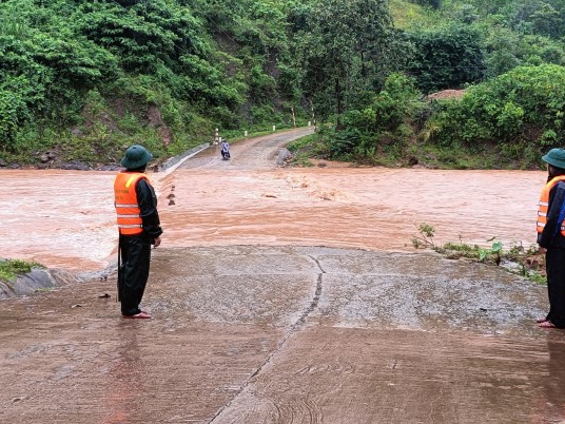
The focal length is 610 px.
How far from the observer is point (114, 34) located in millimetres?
34606

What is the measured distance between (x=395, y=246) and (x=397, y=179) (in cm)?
1545

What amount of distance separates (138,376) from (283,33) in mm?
46008

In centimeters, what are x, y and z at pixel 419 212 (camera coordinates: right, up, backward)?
(375, 0, -1659)

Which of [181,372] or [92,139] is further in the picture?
[92,139]

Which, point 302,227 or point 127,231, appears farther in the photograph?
point 302,227

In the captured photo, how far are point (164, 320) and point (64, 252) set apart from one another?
5.64 metres

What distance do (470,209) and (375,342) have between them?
43.2 ft

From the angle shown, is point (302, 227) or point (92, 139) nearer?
point (302, 227)

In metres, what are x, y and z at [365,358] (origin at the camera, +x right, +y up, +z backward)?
(0.61, -1.05, -4.48)

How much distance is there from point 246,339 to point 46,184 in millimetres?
20329

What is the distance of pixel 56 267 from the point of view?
30.9 feet

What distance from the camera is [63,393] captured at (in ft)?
12.0

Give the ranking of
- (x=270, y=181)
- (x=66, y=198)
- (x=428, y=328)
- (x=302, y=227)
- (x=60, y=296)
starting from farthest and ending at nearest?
(x=270, y=181) > (x=66, y=198) > (x=302, y=227) > (x=60, y=296) > (x=428, y=328)

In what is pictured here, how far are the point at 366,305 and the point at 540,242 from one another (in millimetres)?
1951

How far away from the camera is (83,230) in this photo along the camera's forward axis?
1354 cm

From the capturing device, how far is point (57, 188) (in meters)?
22.1

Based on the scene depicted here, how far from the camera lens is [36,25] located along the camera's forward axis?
109ft

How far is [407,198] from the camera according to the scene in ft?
65.7

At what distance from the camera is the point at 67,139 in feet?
101

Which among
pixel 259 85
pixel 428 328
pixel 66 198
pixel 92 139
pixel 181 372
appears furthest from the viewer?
pixel 259 85

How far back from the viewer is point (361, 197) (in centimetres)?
2052

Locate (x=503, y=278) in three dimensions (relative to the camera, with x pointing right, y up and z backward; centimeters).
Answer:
(302, -91, -823)
